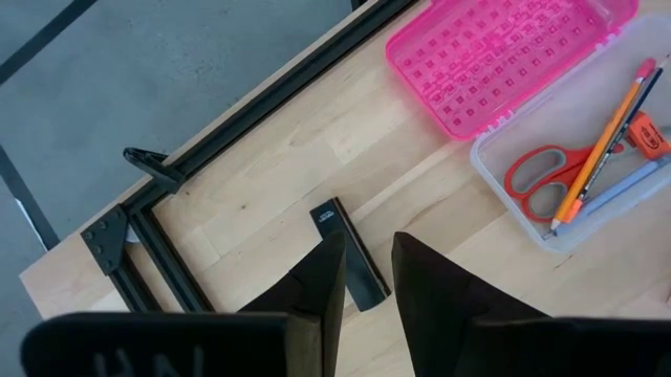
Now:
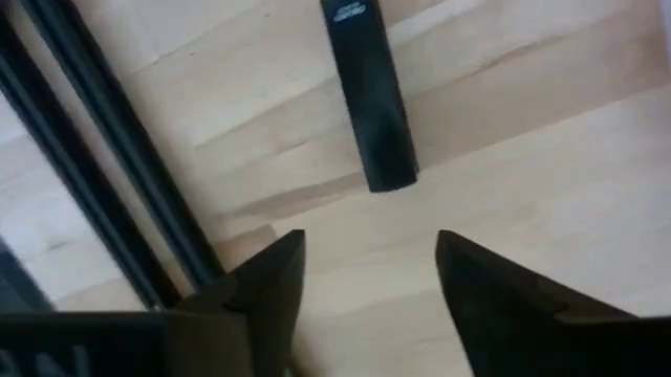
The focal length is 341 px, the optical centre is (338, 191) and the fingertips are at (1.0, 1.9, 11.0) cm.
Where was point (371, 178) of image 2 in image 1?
[359, 303]
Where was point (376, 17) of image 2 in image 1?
[341, 214]
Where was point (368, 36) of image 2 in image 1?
[338, 226]
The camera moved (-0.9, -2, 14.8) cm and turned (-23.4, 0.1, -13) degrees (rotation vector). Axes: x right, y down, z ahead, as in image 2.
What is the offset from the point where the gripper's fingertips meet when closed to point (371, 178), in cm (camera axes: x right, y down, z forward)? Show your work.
In image 1: (359, 303)
Lens distortion: small
Corrected for the turn = (359, 303) rotated by (23.4, -0.1, 13) degrees = (348, 163)
Parallax in x = 348 - 371 = -23 px
Pixels from centre = 348 - 338 = 10 px
Depth = (focal length * move right - pixels from centre * move ahead) / parallax = (341 * (-0.9) - 10 * 14.8) / (-23) = (-306.9 - 148) / (-23) = -454.9 / (-23) = 19.8 cm
Right of the camera = (x - centre x) * depth / focal length = (371 - 338) * 19.8 / 341 = 1.9 cm
Down from the camera = (y - centre y) * depth / focal length = (178 - 191) * 19.8 / 341 = -0.8 cm
From the fingertips = (right, down, depth) - fingertips = (1.9, -0.8, 19.8) - (1.0, 1.9, 11.0) = (0.9, -2.7, 8.8) cm
Is that point where the fingertips would close? no
